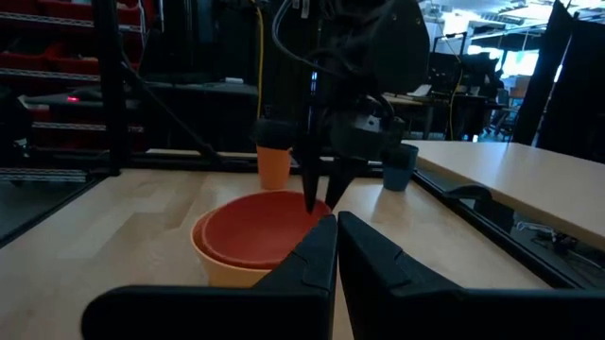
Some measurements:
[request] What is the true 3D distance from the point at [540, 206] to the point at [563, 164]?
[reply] 58.0 cm
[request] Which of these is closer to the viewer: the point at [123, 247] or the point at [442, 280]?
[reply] The point at [442, 280]
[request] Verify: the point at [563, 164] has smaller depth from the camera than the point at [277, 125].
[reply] Nope
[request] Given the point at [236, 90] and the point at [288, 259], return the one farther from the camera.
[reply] The point at [236, 90]
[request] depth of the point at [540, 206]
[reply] 68.3 cm
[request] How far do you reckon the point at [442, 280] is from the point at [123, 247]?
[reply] 45.6 cm
